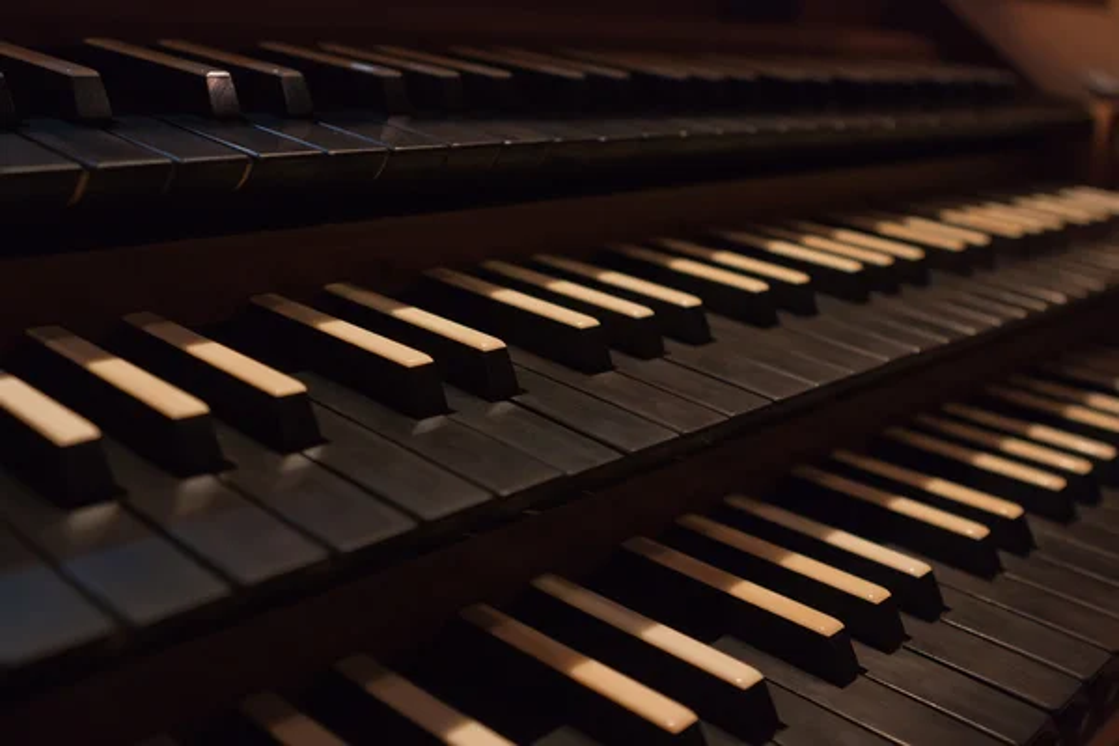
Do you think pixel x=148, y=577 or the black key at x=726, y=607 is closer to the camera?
It looks like pixel x=148, y=577 is nearer.
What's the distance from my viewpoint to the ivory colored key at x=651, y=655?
Maybe 0.428 m.
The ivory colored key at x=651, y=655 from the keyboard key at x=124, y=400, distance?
About 0.138 m, straight-line.
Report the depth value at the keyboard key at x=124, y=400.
Looks like 0.391 m.
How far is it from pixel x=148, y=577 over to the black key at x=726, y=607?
Around 0.168 m.
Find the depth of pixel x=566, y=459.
Somewhere near 0.421 m.
